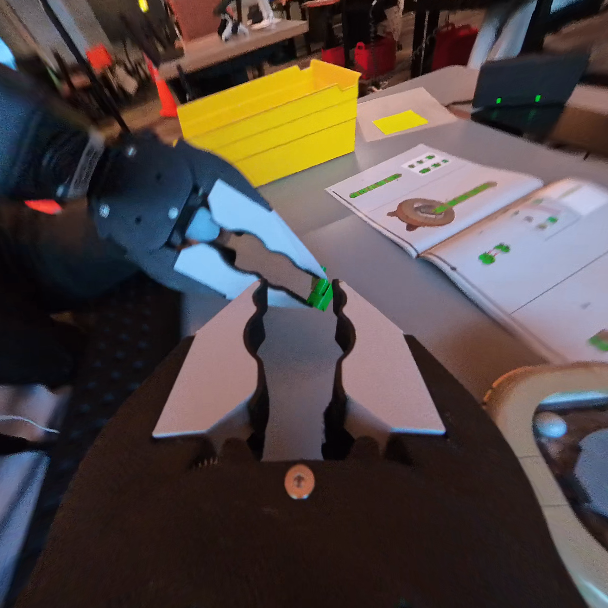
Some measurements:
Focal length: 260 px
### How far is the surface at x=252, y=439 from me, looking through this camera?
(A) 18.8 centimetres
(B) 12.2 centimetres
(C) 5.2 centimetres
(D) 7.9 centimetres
A

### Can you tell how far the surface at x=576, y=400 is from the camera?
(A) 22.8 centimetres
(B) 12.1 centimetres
B

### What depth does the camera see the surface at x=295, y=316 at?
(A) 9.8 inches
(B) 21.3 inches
A

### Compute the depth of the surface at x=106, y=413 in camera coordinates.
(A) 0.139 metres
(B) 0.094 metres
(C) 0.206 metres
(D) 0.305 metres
C

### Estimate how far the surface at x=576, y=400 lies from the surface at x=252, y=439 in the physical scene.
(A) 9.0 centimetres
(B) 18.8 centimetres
B

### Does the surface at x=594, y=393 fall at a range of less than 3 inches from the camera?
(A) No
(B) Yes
A

